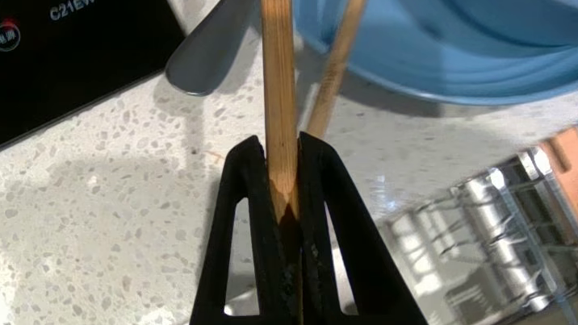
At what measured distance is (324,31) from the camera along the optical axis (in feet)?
0.725

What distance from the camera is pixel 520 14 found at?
0.643ft

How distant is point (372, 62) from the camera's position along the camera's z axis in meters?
0.210

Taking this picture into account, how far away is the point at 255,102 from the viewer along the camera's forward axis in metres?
0.228

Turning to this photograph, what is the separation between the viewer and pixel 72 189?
221 millimetres

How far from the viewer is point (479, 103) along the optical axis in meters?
0.203

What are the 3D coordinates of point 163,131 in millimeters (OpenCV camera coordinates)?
(-56, -14, 227)

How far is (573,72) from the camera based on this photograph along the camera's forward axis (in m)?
0.211

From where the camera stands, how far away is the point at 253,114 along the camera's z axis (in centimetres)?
22.8

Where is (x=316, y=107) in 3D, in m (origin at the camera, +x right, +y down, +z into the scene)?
(0.010, -0.023, 0.220)

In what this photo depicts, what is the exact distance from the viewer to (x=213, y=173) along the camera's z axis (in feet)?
0.737
